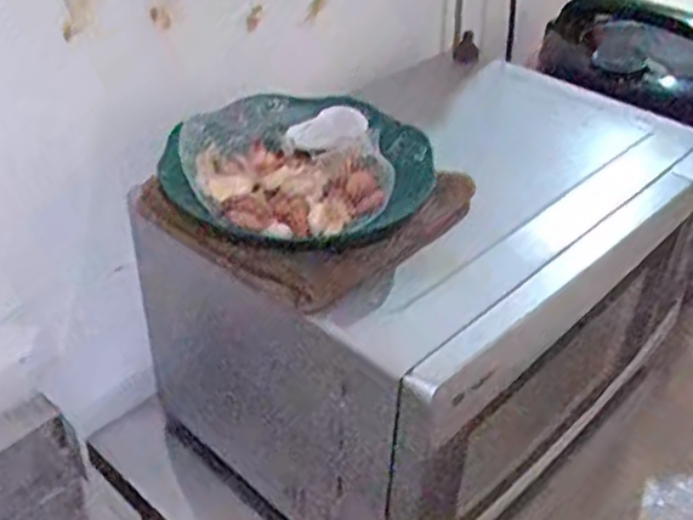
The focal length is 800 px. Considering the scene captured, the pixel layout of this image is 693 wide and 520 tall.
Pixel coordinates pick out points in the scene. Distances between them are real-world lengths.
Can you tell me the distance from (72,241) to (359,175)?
28.4cm

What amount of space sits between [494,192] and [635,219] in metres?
0.281

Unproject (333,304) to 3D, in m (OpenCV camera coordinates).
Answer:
(-0.009, 0.031, 0.555)

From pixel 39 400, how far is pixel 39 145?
23.8 cm

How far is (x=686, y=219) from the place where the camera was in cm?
78.5

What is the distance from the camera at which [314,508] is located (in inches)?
26.61

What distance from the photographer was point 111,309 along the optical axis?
29.63 inches

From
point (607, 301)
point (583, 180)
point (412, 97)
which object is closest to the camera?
point (607, 301)

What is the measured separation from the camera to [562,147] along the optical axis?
0.930 m

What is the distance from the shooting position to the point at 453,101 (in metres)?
1.012

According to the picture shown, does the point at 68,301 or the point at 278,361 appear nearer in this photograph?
the point at 278,361

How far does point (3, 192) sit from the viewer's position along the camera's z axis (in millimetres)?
714

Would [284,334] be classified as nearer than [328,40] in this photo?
Yes

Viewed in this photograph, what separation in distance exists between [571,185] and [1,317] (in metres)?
0.649

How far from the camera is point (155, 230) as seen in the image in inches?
24.91

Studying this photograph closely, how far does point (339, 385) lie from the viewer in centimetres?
57.5

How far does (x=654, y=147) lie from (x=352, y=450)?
47.3 centimetres

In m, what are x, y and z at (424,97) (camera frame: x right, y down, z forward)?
(0.101, -0.212, 1.053)

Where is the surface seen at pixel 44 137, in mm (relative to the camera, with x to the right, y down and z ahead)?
(-271, -109, 712)

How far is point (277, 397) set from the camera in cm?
63.5

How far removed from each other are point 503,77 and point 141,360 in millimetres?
509

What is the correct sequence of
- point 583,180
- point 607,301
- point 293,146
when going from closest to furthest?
point 293,146, point 607,301, point 583,180

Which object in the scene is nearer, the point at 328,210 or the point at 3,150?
the point at 328,210
